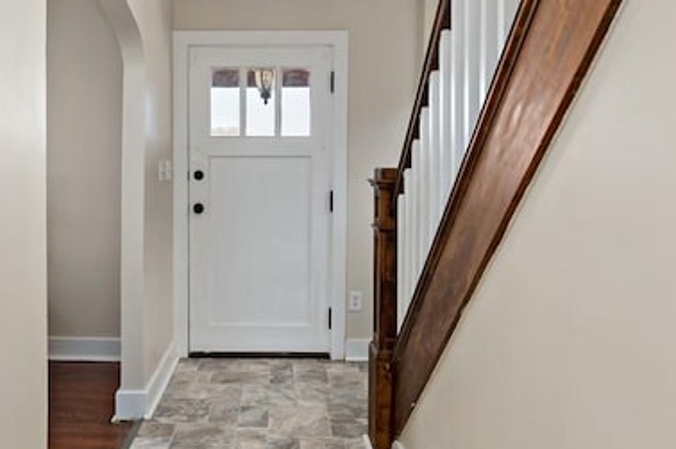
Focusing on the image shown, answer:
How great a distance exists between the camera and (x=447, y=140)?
1.82 meters

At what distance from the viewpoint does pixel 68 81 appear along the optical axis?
3.53m

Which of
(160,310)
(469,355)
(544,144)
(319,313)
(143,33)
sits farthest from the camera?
(319,313)

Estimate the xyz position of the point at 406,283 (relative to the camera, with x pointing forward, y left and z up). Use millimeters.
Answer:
(2354, -236, -205)

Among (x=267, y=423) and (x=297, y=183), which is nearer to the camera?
(x=267, y=423)

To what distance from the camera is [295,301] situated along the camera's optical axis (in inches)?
153

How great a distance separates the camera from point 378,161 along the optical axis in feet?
12.6

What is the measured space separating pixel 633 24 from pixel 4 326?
1301 mm

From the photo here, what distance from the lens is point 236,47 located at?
11.9 ft

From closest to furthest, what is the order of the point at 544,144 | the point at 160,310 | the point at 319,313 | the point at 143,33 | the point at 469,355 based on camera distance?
the point at 544,144 → the point at 469,355 → the point at 143,33 → the point at 160,310 → the point at 319,313

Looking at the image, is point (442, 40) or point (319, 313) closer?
point (442, 40)

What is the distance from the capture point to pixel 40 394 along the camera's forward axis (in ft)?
5.19

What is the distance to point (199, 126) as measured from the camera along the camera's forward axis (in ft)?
12.0

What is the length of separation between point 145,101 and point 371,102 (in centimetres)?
144

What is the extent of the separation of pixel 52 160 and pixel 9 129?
8.12 ft

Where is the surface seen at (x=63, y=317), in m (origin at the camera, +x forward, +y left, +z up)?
(3.70, 1.63, -0.56)

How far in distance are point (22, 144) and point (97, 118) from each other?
7.60 ft

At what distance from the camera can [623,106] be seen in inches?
37.5

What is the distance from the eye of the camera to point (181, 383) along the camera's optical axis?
11.0ft

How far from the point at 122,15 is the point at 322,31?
1.45 meters

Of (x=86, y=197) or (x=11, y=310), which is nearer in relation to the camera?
(x=11, y=310)

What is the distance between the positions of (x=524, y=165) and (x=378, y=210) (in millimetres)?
1287

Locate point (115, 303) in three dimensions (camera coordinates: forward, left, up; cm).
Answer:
(372, 132, -47)
